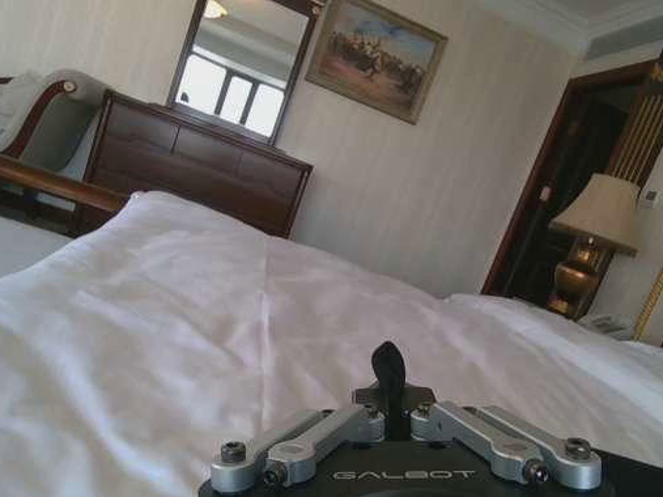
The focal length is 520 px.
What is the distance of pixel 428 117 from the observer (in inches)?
141.25

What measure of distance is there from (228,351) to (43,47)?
332.7 cm

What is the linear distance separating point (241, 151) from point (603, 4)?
2502mm

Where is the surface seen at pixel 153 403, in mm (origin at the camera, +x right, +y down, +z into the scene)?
(-139, 122, 404)

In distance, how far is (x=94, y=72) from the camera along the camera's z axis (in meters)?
3.24

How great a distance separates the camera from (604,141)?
351.5 cm

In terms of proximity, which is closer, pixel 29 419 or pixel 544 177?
pixel 29 419

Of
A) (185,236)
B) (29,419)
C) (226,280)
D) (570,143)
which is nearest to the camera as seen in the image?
(29,419)

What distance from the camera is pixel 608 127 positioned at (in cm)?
350.0

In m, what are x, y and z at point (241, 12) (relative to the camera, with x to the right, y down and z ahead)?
(-0.545, -1.439, 3.262)

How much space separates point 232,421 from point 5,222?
3.988ft

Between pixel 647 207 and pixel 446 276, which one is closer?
pixel 647 207

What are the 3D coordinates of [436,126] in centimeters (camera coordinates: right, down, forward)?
(73.3, -84.9, 360.6)

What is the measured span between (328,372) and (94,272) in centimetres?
32.9

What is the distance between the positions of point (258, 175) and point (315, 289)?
6.997 ft

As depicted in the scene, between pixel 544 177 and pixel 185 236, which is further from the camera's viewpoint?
pixel 544 177

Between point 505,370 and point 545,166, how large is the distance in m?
3.12

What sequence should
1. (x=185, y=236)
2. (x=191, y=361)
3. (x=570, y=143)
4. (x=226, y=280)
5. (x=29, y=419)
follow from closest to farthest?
1. (x=29, y=419)
2. (x=191, y=361)
3. (x=226, y=280)
4. (x=185, y=236)
5. (x=570, y=143)

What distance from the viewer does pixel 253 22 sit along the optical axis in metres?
3.29

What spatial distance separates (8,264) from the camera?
1.08 m

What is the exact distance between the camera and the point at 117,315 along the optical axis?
21.45 inches

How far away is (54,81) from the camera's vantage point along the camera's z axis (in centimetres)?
254.1

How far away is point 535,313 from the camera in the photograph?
1.60m
